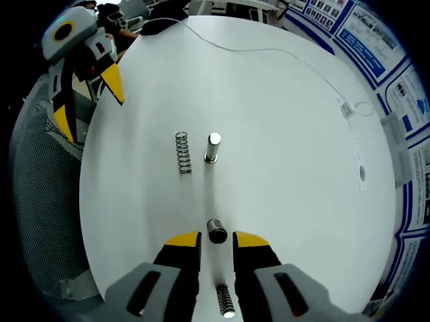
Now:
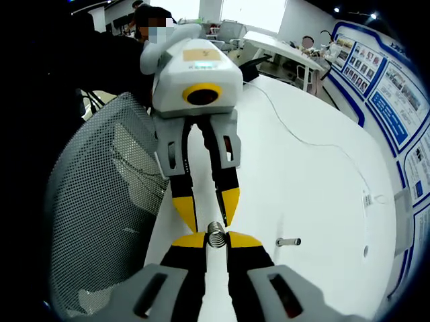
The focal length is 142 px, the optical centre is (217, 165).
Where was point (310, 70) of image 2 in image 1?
[264, 11]
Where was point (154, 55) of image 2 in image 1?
moved
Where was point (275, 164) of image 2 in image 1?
[193, 73]
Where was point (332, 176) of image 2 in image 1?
[284, 78]
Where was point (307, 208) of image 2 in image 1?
[247, 109]
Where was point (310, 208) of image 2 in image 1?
[252, 109]
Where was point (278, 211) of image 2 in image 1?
[199, 118]
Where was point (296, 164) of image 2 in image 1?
[224, 69]
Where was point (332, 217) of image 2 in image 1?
[295, 122]
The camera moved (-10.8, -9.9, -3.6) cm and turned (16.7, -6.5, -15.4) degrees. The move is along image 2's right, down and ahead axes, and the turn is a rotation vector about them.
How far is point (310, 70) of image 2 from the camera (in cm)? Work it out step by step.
Match in image 1: (264, 11)
Lens distortion: too large to triangulate
Estimated depth ~ 146.4 cm
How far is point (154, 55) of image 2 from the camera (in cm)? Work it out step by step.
Match in image 1: it moved, so can't triangulate
Estimated depth ~ 7.1 cm
